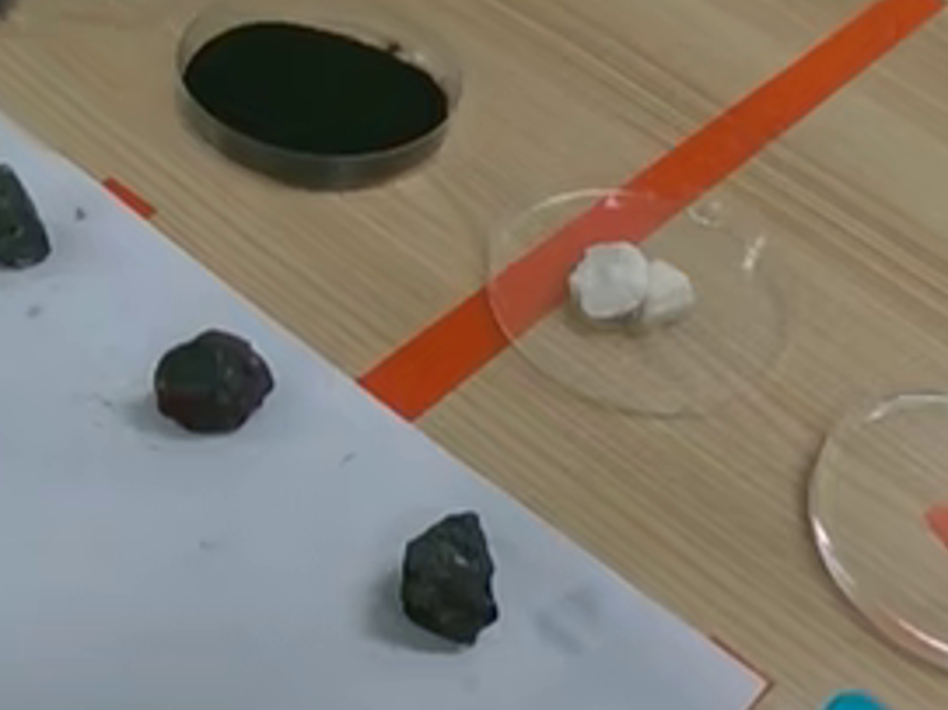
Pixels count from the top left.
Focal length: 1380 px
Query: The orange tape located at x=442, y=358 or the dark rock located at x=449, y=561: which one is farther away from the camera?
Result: the orange tape
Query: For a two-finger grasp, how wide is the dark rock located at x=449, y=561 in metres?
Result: roughly 0.021 m
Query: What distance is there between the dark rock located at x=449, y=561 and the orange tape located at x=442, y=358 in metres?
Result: roughly 0.081 m
